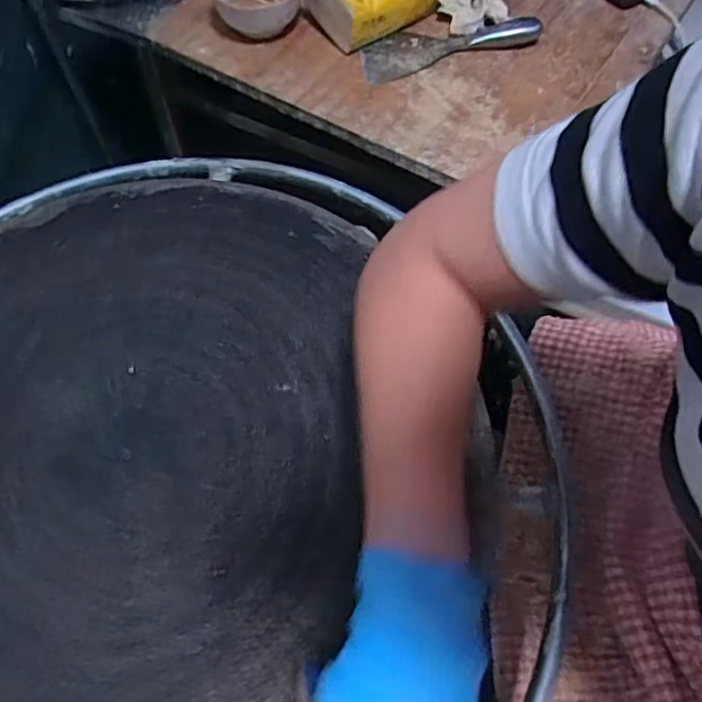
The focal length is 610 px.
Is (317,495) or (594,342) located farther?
(594,342)

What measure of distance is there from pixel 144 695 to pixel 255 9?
2.362 feet

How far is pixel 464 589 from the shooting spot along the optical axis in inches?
12.82

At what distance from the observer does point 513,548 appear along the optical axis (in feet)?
1.96

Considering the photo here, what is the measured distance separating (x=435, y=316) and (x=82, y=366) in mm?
342

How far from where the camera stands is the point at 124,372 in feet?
1.77

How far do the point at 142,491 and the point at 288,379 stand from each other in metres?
0.15

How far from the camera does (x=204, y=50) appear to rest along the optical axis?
29.83 inches

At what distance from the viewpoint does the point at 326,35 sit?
754mm

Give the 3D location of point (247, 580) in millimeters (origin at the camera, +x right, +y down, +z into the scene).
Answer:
(-76, 168, 456)

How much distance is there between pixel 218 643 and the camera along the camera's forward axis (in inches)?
17.16

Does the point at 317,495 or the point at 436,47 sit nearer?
the point at 317,495

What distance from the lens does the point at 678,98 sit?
9.73 inches

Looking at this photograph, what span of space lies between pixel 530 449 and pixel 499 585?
132mm

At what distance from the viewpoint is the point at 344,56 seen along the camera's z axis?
744 millimetres

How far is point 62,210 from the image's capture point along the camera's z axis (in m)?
0.63

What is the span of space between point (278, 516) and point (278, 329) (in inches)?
6.44

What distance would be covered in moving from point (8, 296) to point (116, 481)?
0.737ft

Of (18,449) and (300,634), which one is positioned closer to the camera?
(300,634)

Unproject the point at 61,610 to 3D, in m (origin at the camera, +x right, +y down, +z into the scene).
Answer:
(-0.209, 0.187, 0.445)

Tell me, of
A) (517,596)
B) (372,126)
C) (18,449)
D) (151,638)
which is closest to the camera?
(151,638)

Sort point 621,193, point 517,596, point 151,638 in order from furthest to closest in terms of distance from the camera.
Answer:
1. point 517,596
2. point 151,638
3. point 621,193

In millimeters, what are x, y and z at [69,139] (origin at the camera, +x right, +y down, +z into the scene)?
(-519, -392, 1106)
